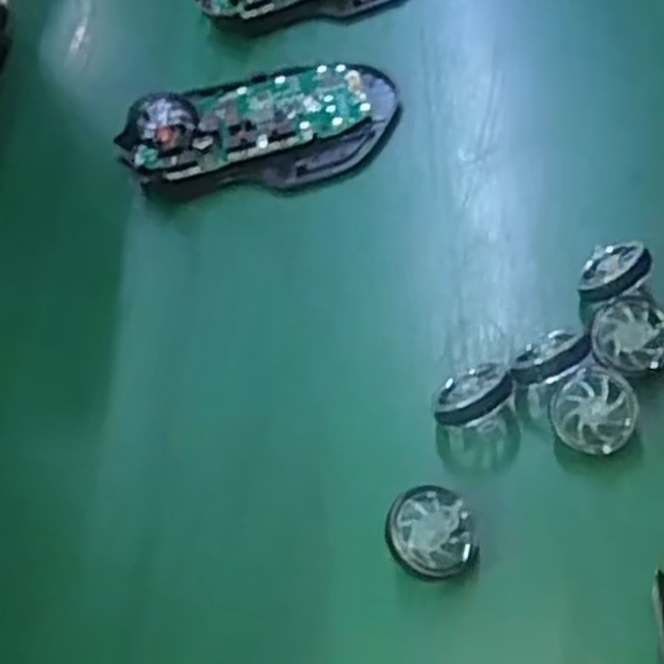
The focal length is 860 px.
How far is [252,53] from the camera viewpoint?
436 mm

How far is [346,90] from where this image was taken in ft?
1.22

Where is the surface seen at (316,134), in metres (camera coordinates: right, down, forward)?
(-0.006, -0.083, 0.361)

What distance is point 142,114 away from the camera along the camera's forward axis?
0.37 metres

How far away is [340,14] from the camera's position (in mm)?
420

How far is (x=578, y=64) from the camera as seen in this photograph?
426 millimetres

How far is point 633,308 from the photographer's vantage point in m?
0.26

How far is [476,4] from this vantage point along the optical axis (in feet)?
1.44

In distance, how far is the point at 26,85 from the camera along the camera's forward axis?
0.50 metres

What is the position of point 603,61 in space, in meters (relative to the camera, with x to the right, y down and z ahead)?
(0.138, -0.138, 0.419)

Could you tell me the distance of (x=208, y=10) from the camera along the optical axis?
17.30 inches

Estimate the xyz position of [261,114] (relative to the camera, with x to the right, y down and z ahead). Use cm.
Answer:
(-2.9, -9.4, 37.5)
